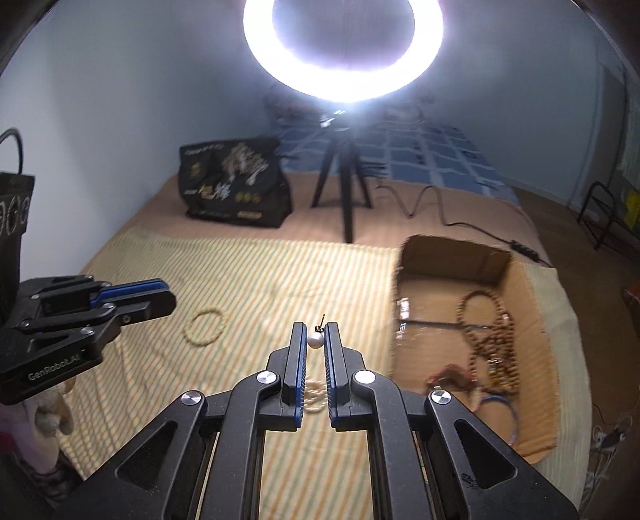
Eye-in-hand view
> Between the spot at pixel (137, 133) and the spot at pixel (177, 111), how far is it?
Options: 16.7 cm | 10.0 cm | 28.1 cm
16.7 cm
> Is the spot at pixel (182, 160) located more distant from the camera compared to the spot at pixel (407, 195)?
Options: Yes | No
No
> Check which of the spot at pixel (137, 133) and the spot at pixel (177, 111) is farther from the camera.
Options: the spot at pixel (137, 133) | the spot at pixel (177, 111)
the spot at pixel (177, 111)
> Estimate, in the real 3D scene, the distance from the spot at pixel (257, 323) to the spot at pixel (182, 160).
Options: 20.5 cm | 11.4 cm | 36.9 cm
36.9 cm
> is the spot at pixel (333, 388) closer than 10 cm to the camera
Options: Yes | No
Yes
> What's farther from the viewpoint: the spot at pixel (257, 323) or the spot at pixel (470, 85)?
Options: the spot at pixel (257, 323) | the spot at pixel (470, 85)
the spot at pixel (470, 85)
